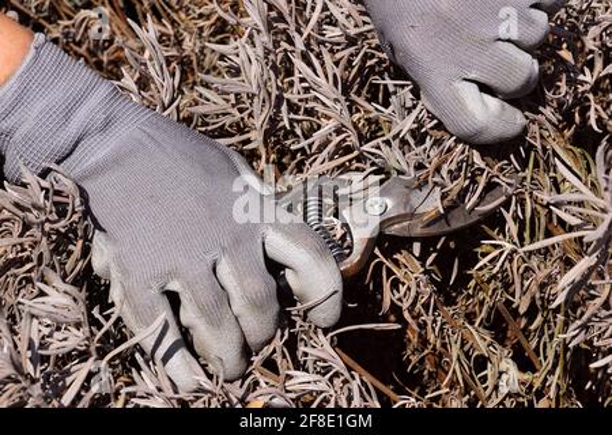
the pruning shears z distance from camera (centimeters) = 78.2
